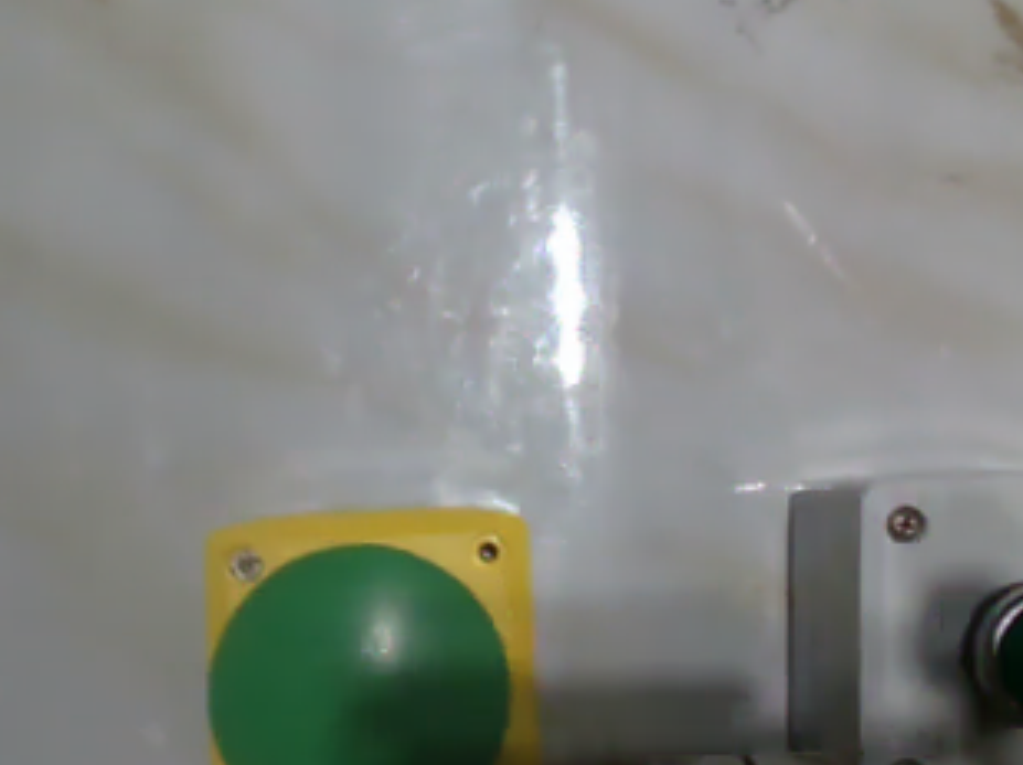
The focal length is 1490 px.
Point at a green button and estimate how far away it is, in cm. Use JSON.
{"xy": [359, 670], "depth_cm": 29.7}
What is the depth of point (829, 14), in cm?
38.6
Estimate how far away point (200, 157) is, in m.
0.38
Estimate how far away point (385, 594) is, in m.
0.30
